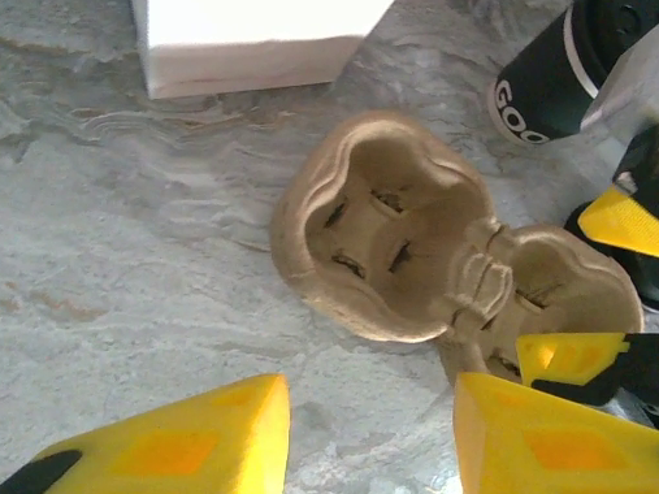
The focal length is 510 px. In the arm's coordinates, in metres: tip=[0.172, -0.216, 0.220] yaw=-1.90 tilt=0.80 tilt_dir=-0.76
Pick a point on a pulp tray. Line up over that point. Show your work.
Pulp tray: pixel (293, 230)
Spot straight below the gripper: (219, 367)
Error right in the picture ≈ 0.019 m
Error up in the picture ≈ 0.062 m
Picture right, in the arm's axes = (cos(yaw), sin(yaw)) = (cos(-1.90), sin(-1.90)) = (-0.323, -0.946)
Picture up, in the arm's axes = (-sin(yaw), cos(yaw)) = (0.946, -0.323)
Move = error right × picture right + error up × picture up = 0.019 × (-0.323, -0.946) + 0.062 × (0.946, -0.323) = (0.053, -0.038) m
New position = tip + move = (0.172, -0.216) + (0.053, -0.038) = (0.225, -0.254) m
Distance to move = √(0.053² + (-0.038)²) = 0.065 m
Lined up to begin with (within 0.02 m)? 0.065 ≥ 0.02, so no
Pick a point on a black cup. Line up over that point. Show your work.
Black cup: pixel (572, 56)
Spot straight below the gripper: (219, 367)
Error right in the picture ≈ 0.168 m
Error up in the picture ≈ 0.170 m
Picture right, in the arm's axes = (cos(yaw), sin(yaw)) = (cos(-1.90), sin(-1.90)) = (-0.323, -0.946)
Picture up, in the arm's axes = (-sin(yaw), cos(yaw)) = (0.946, -0.323)
Move = error right × picture right + error up × picture up = 0.168 × (-0.323, -0.946) + 0.170 × (0.946, -0.323) = (0.107, -0.214) m
New position = tip + move = (0.172, -0.216) + (0.107, -0.214) = (0.279, -0.430) m
Distance to move = √(0.107² + (-0.214)²) = 0.239 m
Lined up to begin with (within 0.02 m)? 0.239 ≥ 0.02, so no
